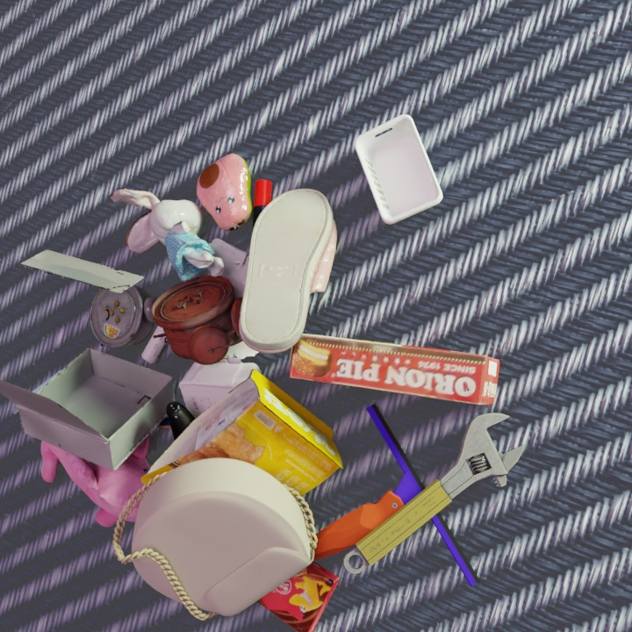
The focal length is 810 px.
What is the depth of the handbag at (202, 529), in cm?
102.0
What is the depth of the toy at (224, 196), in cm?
116.6
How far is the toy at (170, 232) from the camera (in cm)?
116.4
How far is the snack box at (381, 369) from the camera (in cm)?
100.6
